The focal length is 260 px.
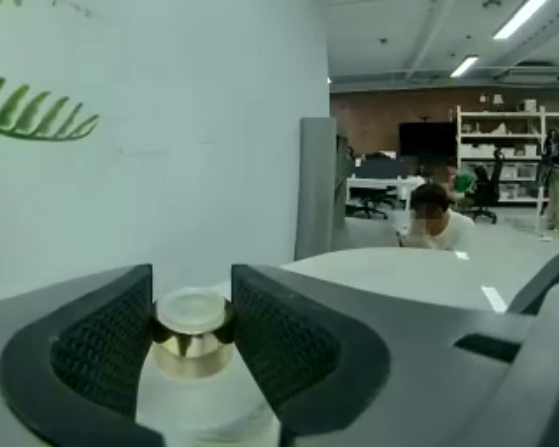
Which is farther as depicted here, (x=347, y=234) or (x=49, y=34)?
(x=347, y=234)

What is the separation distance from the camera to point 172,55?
0.294 m

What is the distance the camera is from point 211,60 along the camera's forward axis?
0.389 m

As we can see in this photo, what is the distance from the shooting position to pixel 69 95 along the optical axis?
170 mm

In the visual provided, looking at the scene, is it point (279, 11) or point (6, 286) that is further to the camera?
point (279, 11)

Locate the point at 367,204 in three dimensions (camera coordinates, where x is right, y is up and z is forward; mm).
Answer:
(1718, 329, 5435)

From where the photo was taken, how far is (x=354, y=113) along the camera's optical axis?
5.898 meters

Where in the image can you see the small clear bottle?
[195, 395]

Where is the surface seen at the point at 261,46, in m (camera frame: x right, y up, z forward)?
(-0.021, 0.462, 0.607)

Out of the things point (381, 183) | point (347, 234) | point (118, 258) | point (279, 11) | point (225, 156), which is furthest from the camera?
point (381, 183)

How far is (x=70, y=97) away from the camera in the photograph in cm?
17.3

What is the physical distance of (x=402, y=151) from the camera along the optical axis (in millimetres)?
6069

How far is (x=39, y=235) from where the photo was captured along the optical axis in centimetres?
17.8

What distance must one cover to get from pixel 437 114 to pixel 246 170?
21.788 ft

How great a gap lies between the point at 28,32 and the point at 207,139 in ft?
1.050

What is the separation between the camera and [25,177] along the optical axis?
15.3 centimetres

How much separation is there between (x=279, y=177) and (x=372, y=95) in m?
6.006

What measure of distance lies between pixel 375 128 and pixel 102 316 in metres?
6.642
